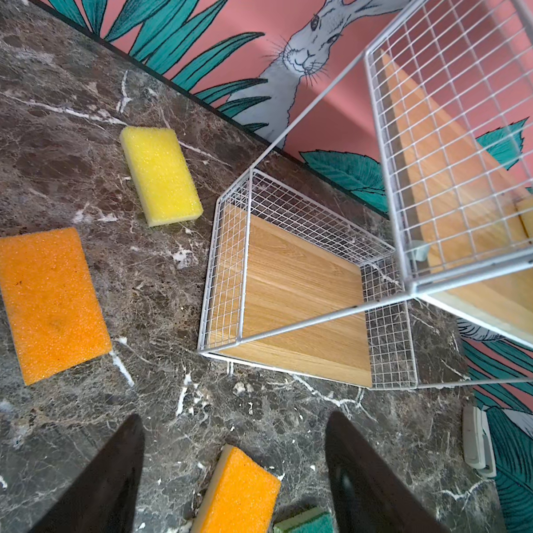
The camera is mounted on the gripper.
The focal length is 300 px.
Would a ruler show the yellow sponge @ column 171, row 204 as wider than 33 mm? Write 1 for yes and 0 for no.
1
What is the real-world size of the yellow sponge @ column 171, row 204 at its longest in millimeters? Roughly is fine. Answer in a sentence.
It measures roughly 117 mm.
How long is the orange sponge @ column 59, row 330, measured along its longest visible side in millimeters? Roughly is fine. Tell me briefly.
Roughly 115 mm at its longest.
